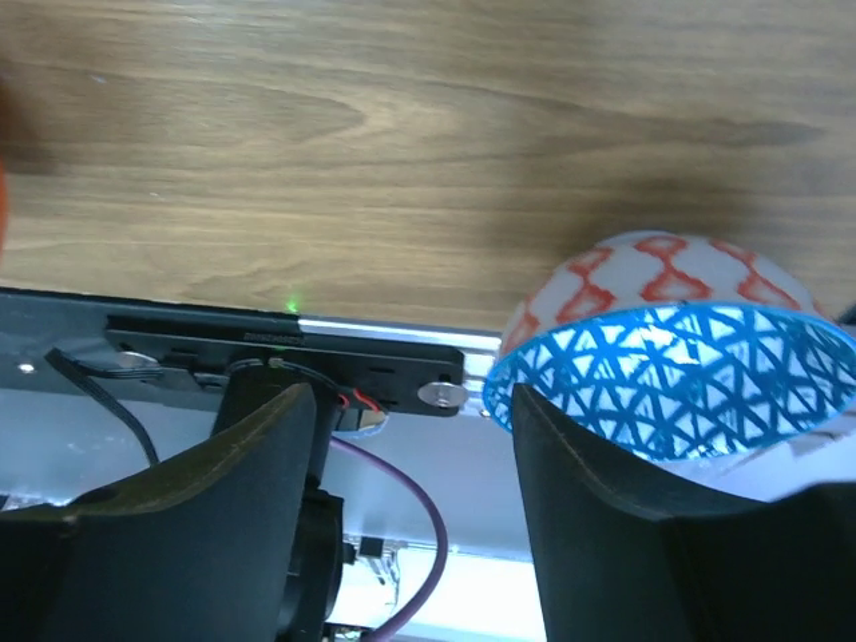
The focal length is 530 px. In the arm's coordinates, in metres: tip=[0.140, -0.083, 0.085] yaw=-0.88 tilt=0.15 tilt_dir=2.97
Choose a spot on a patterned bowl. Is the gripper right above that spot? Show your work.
Patterned bowl: at (682, 347)
Going straight down, the gripper lands at: (437, 207)
Error right in the image ~ 0.102 m
Error up in the image ~ -0.047 m
Image right, in the arm's axes = (cos(yaw), sin(yaw)) = (cos(-0.88), sin(-0.88)) = (0.637, -0.771)
Image up, in the arm's axes = (-sin(yaw), cos(yaw)) = (0.771, 0.637)
Move = error right * image right + error up * image up = 0.102 * (0.637, -0.771) + (-0.047) * (0.771, 0.637) = (0.029, -0.109) m
Target = tip + move = (0.140, -0.083) + (0.029, -0.109) = (0.169, -0.192) m
Length of the move = sqrt(0.029**2 + (-0.109)**2) = 0.113 m
Lined up (within 0.02 m)? 0.113 >= 0.02, so no
